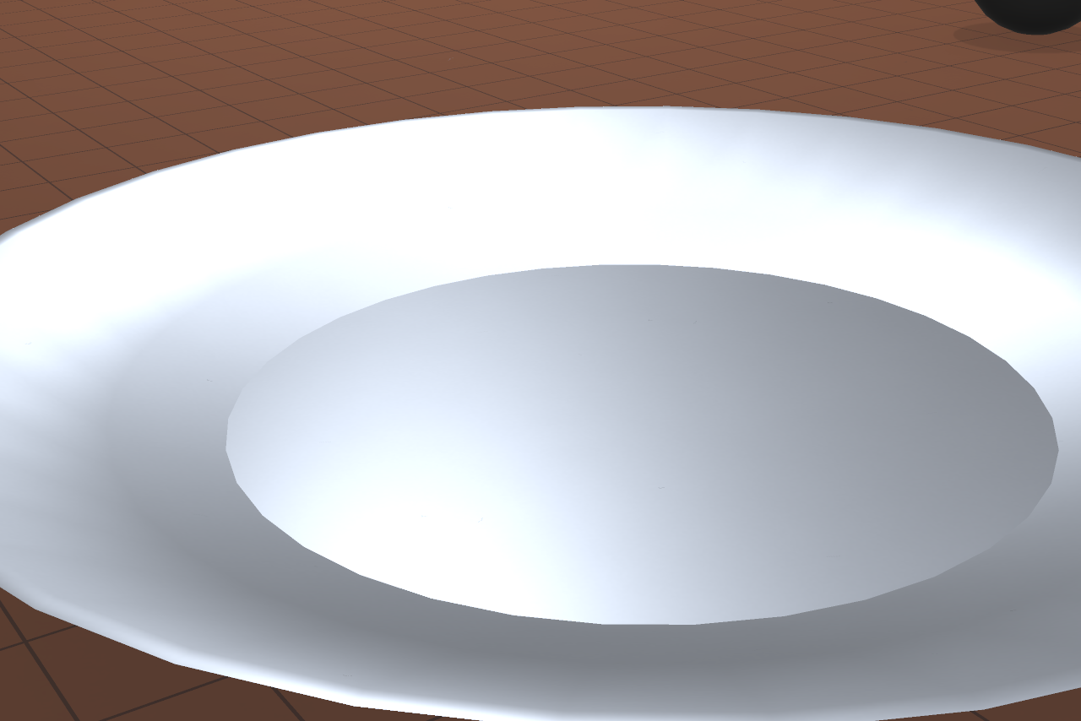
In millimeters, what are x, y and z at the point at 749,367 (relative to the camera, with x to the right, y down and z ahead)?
(37, 1, 281)

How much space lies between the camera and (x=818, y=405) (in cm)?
26.6

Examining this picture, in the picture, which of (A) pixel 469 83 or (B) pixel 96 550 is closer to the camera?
(B) pixel 96 550

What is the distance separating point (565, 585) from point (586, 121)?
0.559ft

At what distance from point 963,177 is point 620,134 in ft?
0.251

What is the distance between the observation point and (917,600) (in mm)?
207

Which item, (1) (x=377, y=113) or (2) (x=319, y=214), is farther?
(1) (x=377, y=113)

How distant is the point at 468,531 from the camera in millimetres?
229

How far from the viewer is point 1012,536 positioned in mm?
225

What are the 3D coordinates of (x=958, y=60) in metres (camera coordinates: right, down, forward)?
(0.134, -0.096, 0.513)

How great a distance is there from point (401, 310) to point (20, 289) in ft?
0.233

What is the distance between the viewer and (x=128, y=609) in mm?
177

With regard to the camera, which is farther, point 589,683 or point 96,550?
point 96,550

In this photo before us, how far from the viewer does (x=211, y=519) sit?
0.747ft

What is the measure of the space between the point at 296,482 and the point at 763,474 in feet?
0.233

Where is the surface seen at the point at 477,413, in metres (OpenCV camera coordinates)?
(-0.010, 0.009, 0.266)

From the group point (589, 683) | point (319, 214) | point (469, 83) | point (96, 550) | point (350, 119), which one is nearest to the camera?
point (589, 683)

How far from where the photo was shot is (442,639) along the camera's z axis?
19.4 cm

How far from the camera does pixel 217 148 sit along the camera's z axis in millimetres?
431

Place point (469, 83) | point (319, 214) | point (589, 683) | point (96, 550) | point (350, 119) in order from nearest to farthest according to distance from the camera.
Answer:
point (589, 683), point (96, 550), point (319, 214), point (350, 119), point (469, 83)

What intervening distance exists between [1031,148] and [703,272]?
74 millimetres

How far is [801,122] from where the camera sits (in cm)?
35.6

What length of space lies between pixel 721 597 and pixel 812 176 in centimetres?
15.4
